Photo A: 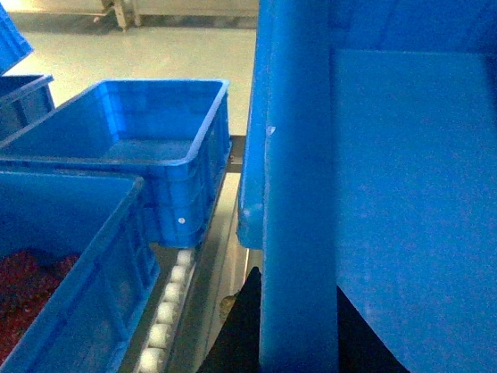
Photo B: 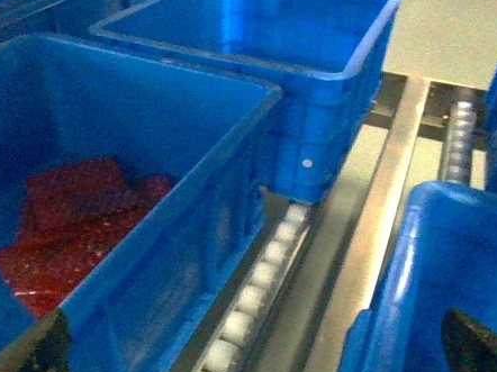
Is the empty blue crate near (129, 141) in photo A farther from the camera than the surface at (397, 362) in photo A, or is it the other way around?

Looks like the empty blue crate near (129, 141) in photo A.

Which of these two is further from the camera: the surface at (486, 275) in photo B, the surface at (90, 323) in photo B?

The surface at (486, 275) in photo B is the farther one.

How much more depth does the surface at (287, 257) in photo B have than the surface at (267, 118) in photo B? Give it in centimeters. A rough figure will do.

Around 7 centimeters deeper.

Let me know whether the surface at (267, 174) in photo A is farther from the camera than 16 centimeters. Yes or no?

no

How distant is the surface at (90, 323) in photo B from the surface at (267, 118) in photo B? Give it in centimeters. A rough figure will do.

approx 26 centimeters

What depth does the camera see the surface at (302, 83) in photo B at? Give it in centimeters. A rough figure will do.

The camera is 48 centimeters from the surface at (302, 83) in photo B.

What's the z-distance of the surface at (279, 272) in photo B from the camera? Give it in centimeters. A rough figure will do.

Roughly 50 centimeters.

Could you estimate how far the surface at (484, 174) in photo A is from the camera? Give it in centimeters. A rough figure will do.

The depth is 26 centimeters.

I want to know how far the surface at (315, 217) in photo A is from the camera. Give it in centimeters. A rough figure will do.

The surface at (315, 217) in photo A sits about 7 centimeters away.

